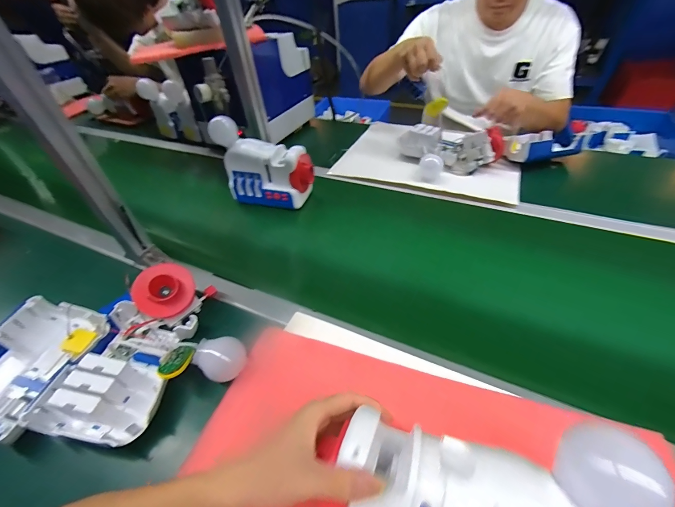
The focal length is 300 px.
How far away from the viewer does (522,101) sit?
704 mm

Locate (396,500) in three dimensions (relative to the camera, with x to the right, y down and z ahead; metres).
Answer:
(0.042, 0.178, 0.214)

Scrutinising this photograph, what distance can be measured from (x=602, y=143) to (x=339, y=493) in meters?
1.636

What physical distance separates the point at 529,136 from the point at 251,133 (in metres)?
0.752

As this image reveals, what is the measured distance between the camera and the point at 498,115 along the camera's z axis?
705mm

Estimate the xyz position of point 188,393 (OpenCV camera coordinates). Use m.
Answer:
(-0.210, 0.197, 0.420)

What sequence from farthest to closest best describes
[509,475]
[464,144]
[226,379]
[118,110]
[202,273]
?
[118,110], [464,144], [202,273], [226,379], [509,475]

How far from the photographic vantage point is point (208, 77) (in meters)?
0.716

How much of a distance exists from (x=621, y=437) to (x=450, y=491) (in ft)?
0.402

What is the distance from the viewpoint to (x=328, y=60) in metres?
2.463

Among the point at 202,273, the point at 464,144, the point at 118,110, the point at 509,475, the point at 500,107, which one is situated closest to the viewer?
the point at 509,475

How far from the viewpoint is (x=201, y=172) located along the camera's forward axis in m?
1.059

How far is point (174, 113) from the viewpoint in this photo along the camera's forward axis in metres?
0.900

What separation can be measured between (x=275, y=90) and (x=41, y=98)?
22.56 inches

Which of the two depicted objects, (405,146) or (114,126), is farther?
(114,126)

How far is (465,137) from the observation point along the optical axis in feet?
2.487

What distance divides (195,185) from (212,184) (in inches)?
2.40

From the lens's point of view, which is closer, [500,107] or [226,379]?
[226,379]

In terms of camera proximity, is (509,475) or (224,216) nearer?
(509,475)

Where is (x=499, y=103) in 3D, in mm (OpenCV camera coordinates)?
(377, -348, 693)

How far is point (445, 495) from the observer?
20.9 cm

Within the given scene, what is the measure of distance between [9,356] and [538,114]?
117.2 centimetres

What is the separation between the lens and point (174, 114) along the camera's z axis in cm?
90.5
